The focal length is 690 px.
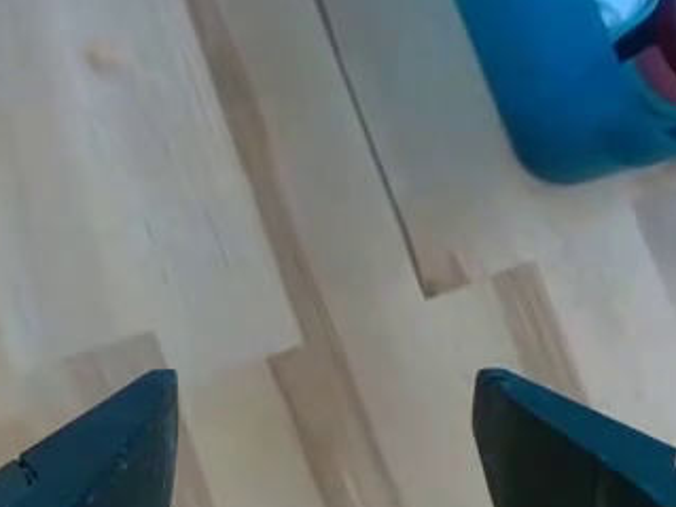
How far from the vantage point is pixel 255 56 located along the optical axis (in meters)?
0.237

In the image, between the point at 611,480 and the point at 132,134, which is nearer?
the point at 611,480

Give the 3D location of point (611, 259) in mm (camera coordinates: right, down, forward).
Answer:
(97, 3, 257)

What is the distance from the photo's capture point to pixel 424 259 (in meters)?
0.238

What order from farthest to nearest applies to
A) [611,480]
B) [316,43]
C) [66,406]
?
[316,43], [66,406], [611,480]

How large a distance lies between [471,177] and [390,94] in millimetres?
40

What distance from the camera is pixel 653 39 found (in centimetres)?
19.2

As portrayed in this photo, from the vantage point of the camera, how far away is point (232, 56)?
9.23 inches

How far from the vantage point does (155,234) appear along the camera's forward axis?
216 mm

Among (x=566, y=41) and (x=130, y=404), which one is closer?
(x=130, y=404)

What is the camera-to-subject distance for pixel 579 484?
0.078m

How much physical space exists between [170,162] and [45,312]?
0.062 metres

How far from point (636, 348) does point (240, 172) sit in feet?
0.498

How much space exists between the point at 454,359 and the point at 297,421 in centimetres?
5.7

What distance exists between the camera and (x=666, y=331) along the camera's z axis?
25.7 centimetres

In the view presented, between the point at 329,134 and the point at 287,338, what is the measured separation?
0.071 m

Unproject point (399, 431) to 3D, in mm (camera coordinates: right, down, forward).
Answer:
(19, 58, 224)

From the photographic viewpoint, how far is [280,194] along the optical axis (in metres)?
0.230

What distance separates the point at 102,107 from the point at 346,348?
11.1 centimetres

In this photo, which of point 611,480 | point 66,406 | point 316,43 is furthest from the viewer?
point 316,43

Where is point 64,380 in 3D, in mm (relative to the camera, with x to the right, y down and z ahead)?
(-82, 38, 200)

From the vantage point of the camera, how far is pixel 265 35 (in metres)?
0.239

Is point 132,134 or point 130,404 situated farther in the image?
point 132,134
